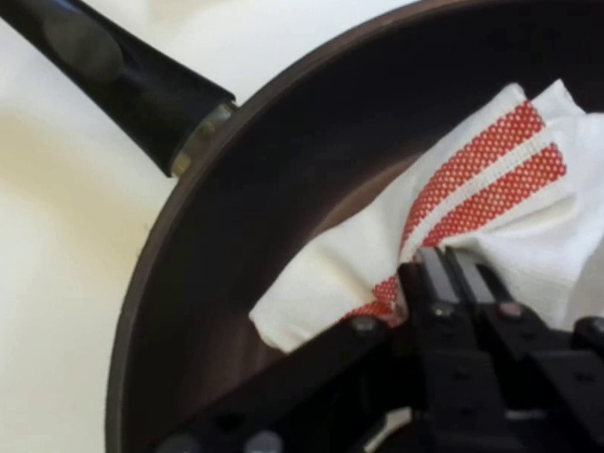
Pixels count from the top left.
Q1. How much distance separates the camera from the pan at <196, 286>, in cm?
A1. 22.2 centimetres

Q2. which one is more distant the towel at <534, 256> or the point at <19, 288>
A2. The point at <19, 288>

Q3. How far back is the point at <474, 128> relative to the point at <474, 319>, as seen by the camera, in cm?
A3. 3.6 centimetres

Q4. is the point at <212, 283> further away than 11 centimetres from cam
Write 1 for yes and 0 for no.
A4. 1

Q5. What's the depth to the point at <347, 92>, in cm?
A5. 22.0 centimetres

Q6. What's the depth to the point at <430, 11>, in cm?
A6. 20.8 centimetres

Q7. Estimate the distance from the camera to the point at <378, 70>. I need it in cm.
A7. 21.8 centimetres

